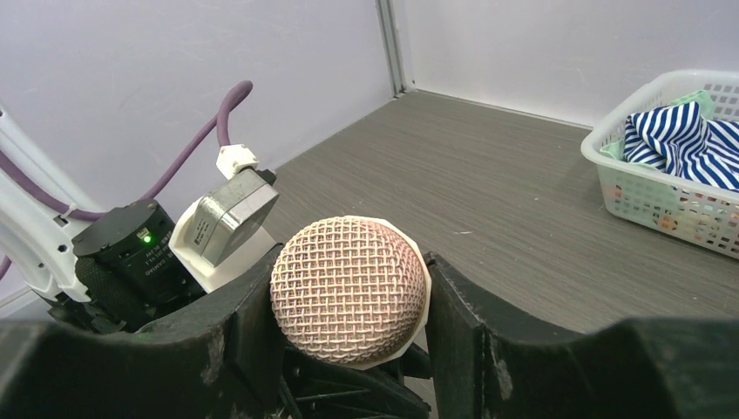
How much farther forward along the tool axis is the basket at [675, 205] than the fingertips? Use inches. Approximately 7.1 inches
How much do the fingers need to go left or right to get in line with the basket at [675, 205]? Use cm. Right 33.7 centimeters
